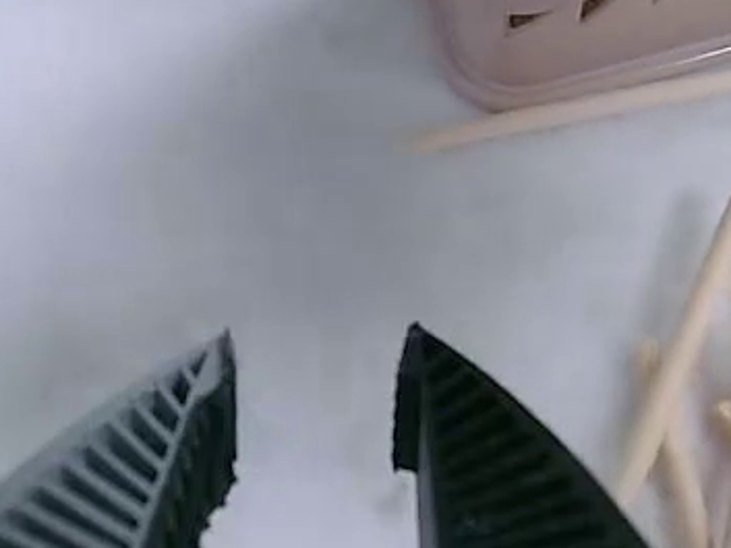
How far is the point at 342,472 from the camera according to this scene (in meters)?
0.20

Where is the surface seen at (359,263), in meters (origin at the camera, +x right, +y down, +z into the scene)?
(-0.001, -0.002, 0.213)

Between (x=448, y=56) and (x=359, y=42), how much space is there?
0.02 m

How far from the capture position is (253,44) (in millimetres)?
234

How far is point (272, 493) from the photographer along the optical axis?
0.654 ft

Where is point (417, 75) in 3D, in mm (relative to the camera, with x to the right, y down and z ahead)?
(13, -48, 226)

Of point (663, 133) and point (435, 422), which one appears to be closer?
point (435, 422)

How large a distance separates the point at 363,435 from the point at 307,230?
48 millimetres

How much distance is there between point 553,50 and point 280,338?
8.8 centimetres

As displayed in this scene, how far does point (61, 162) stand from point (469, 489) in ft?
0.53

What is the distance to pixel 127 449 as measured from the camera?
0.11 metres

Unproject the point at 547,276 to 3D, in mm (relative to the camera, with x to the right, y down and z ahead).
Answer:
(39, 0, 208)

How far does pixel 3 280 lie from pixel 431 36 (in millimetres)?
120

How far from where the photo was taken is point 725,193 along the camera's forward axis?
209mm

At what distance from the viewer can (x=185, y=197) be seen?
0.22 meters

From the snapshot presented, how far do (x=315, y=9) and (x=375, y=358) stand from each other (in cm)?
9.3

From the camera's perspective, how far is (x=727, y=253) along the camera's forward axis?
0.667ft

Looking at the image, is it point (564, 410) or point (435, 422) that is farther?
point (564, 410)

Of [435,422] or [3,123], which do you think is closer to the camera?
[435,422]

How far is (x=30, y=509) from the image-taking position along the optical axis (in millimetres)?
94

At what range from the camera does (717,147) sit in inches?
8.37
